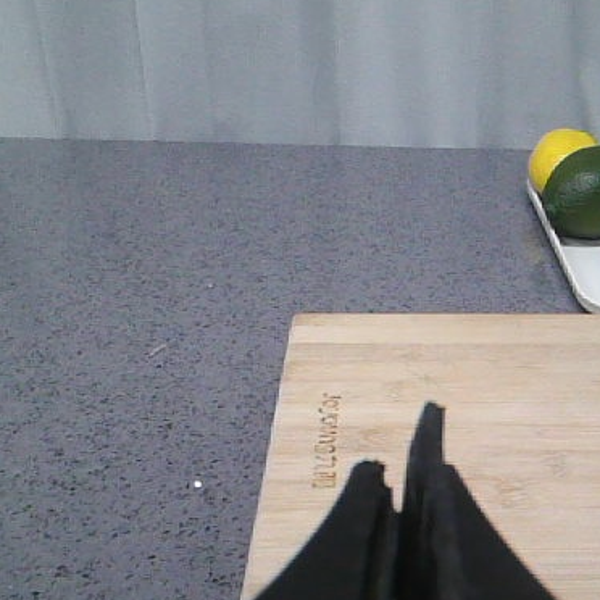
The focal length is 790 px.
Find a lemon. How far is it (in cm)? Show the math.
Pixel: (557, 142)
Endpoints: (529, 174), (579, 130)
Span in pixels = √((579 − 529)² + (174 − 130)²) = 67 px
Actual span ≈ 5.4 cm
Distance = focal length × actual span / span in pixels = 790 × 5.4 / 67 = 63.7 cm
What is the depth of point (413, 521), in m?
0.119
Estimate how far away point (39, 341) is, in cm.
46.1
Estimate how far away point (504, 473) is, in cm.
34.4
